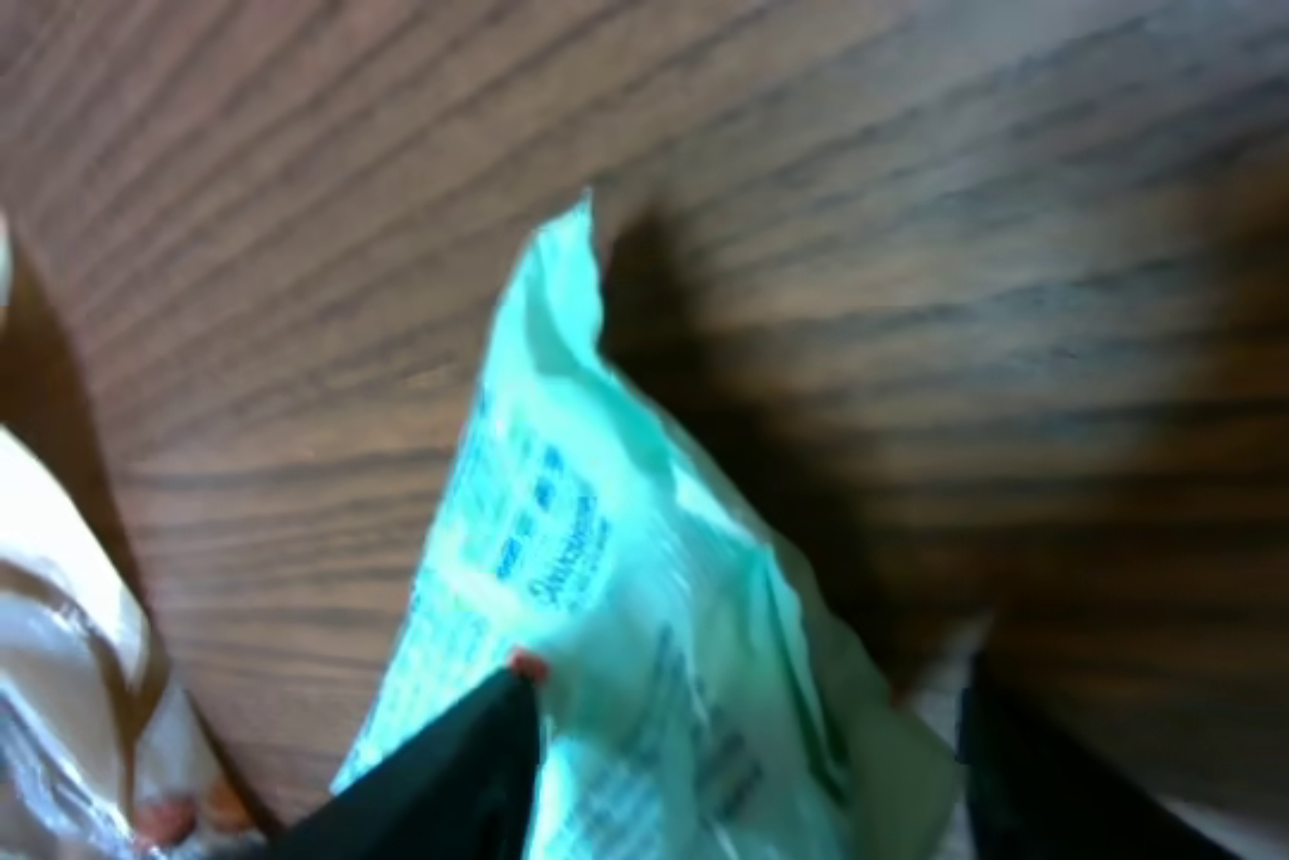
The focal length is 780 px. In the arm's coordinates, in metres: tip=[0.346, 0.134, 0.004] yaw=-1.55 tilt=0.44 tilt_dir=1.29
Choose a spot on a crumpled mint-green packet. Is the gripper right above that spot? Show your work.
Crumpled mint-green packet: pixel (597, 574)
Going straight down, the gripper lands at: (755, 711)
Offset right in the image ≈ -0.017 m
Offset up in the image ≈ 0.019 m
Image right, in the arm's axes = (cos(yaw), sin(yaw)) = (cos(-1.55), sin(-1.55)) = (0.021, -1.000)
Image up, in the arm's axes = (-sin(yaw), cos(yaw)) = (1.000, 0.021)
Move = offset right × image right + offset up × image up = -0.017 × (0.021, -1.000) + 0.019 × (1.000, 0.021) = (0.019, 0.017) m
Goal = tip + move = (0.346, 0.134) + (0.019, 0.017) = (0.365, 0.151) m
Length of the move = √(0.019² + 0.017²) = 0.025 m
Lined up (within 0.02 m)? 0.025 ≥ 0.02, so no
